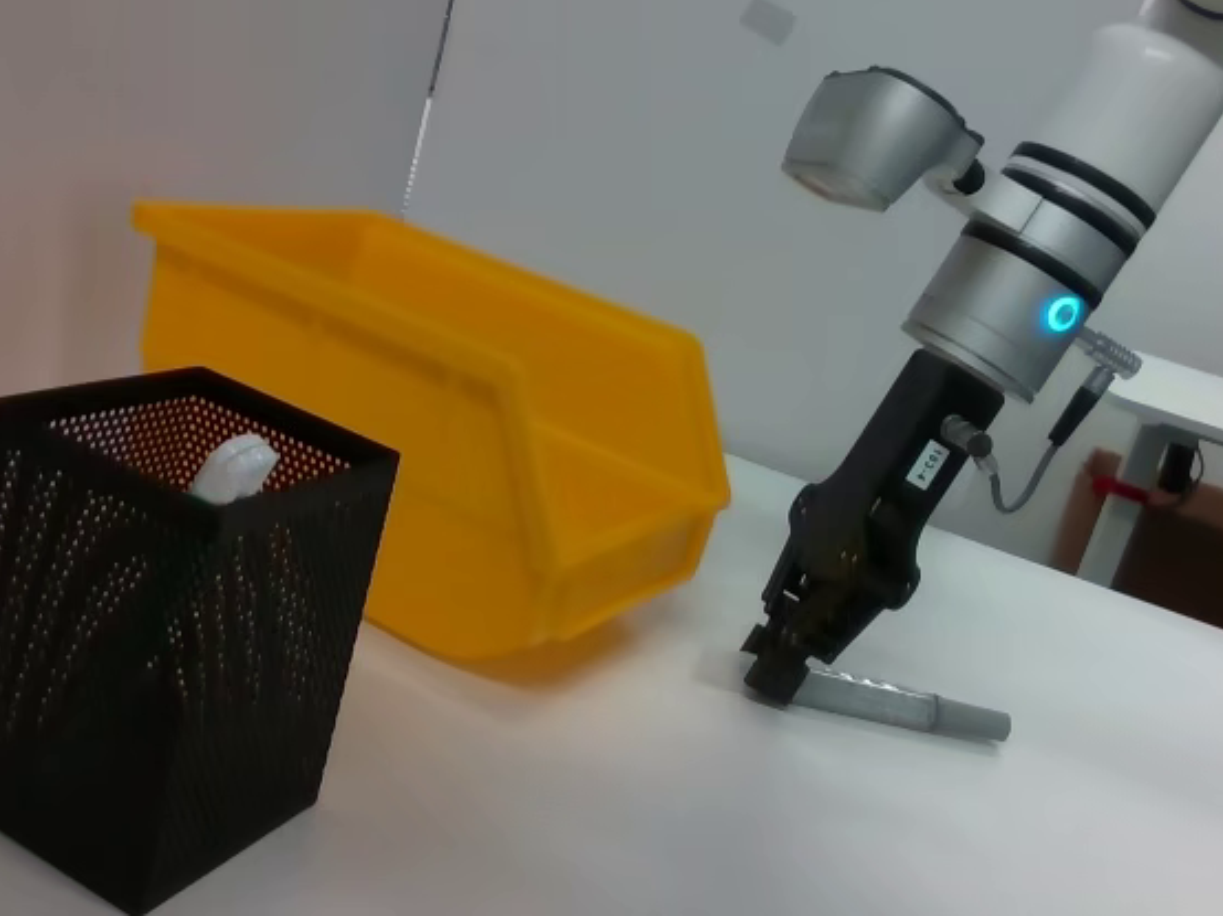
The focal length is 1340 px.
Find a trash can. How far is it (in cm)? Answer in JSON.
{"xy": [455, 431], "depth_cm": 46.6}
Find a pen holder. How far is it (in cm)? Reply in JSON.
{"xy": [153, 696], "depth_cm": 31.5}
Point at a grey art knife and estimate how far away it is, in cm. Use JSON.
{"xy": [919, 707], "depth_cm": 54.5}
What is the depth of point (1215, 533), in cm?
236.4
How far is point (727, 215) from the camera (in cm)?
85.2
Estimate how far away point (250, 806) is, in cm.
35.7
